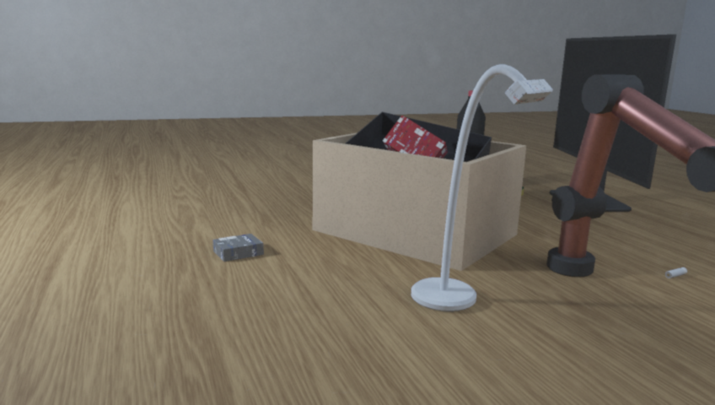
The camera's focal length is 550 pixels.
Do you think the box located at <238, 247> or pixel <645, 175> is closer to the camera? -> box located at <238, 247>
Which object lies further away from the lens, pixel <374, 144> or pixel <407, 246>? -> pixel <374, 144>
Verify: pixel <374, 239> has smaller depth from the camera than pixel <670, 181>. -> yep
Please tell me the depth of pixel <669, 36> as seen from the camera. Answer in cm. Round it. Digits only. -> 128
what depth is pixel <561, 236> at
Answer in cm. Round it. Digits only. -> 112
